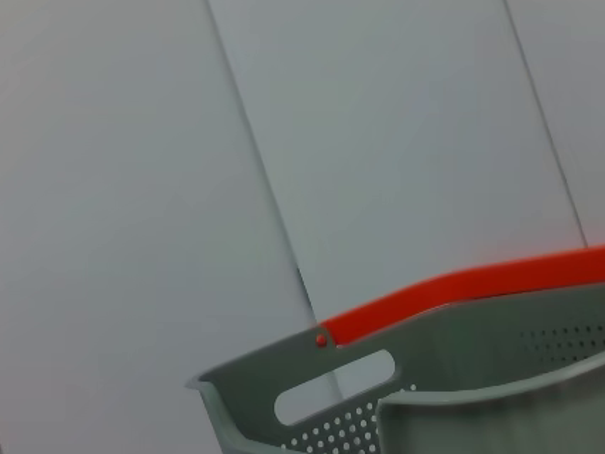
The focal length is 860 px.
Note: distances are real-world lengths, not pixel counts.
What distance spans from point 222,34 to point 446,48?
0.350m

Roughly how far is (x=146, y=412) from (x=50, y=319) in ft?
0.457

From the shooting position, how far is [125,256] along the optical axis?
89.8 cm

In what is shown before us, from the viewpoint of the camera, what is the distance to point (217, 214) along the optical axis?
94.7cm

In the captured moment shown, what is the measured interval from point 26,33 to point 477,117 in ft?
1.589

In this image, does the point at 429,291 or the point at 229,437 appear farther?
the point at 429,291

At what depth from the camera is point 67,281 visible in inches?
34.21

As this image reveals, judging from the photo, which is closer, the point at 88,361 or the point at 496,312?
the point at 496,312

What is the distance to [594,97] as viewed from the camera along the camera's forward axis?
0.579 metres

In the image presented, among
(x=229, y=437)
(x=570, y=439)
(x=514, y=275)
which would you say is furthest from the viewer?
(x=514, y=275)

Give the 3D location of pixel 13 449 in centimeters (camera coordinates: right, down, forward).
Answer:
(-28.2, 21.7, 82.7)

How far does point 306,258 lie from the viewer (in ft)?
3.120

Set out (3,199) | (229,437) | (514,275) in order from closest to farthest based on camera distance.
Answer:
(229,437) < (514,275) < (3,199)

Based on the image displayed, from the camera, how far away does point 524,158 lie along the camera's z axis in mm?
644

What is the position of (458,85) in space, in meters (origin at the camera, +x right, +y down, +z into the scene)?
(0.121, -0.110, 0.683)

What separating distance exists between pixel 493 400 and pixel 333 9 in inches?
21.25

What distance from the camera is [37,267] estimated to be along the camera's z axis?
858 millimetres

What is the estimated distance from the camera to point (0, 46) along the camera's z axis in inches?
34.31

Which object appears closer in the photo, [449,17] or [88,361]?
[449,17]

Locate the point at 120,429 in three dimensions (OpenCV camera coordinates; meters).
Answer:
(-0.187, 0.208, 0.873)

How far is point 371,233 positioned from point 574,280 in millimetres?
256

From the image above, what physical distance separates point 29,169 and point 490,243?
46.6 centimetres

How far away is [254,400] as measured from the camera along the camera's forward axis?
64.1cm
